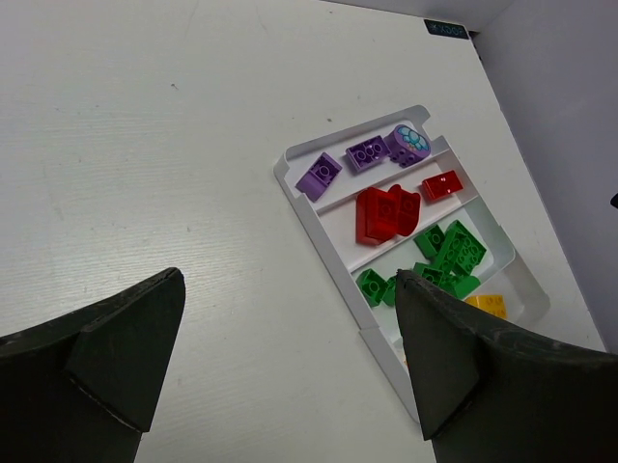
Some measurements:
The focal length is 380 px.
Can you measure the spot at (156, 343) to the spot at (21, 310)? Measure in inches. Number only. 11.1
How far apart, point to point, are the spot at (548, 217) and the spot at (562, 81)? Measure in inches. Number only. 9.5
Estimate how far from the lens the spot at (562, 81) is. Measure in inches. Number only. 26.1
